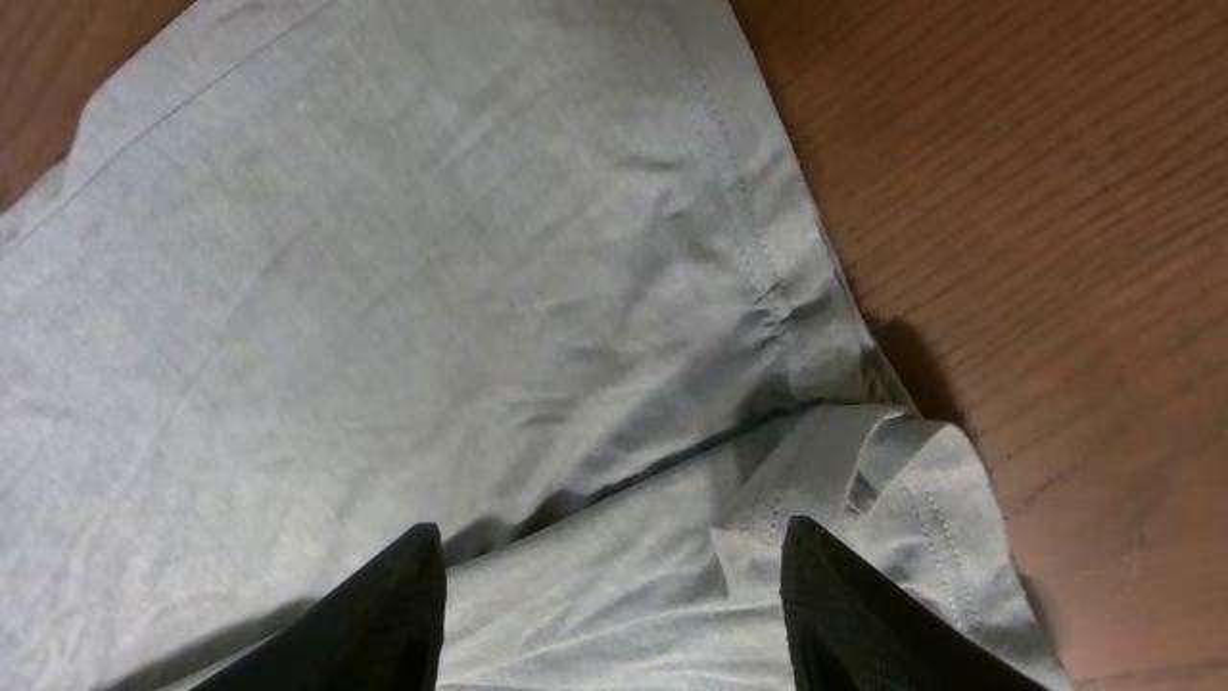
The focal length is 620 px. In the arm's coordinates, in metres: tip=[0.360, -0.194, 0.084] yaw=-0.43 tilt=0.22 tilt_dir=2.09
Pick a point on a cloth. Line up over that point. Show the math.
Cloth: at (425, 285)
Spot straight below the gripper: (667, 366)
Gap right in the picture: about -0.076 m
Gap up in the picture: about 0.021 m
Picture right, in the arm's axes = (cos(yaw), sin(yaw)) = (cos(-0.43), sin(-0.43)) = (0.909, -0.417)
Picture up, in the arm's axes = (-sin(yaw), cos(yaw)) = (0.417, 0.909)
Move = gap right * picture right + gap up * picture up = -0.076 * (0.909, -0.417) + 0.021 * (0.417, 0.909) = (-0.060, 0.051) m
Target = tip + move = (0.360, -0.194) + (-0.060, 0.051) = (0.300, -0.143) m
Distance to move = sqrt((-0.060)^2 + 0.051^2) = 0.079 m
Lined up to begin with (within 0.02 m)? 0.079 >= 0.02, so no
